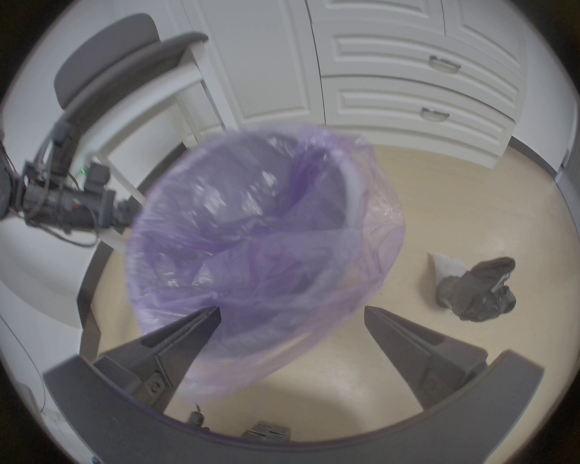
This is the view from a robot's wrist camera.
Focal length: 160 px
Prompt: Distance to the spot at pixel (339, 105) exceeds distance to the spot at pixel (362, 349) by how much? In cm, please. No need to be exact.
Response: ~22 centimetres

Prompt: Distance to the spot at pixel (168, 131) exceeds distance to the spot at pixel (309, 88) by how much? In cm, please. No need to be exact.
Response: ~35 centimetres

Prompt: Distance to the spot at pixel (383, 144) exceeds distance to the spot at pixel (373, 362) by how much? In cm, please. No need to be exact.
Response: ~31 centimetres

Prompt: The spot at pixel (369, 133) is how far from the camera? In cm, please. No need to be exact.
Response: ~50 centimetres

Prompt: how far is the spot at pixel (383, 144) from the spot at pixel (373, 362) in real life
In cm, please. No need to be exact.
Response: ~69 centimetres

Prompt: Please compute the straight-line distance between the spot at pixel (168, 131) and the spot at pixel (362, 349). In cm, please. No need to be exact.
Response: ~140 centimetres

